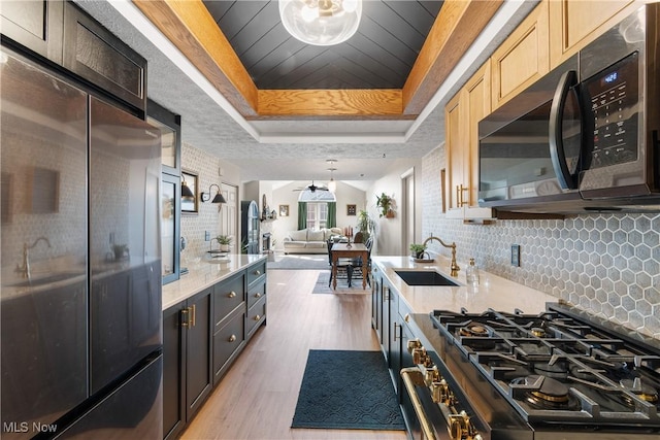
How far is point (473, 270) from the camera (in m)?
2.024
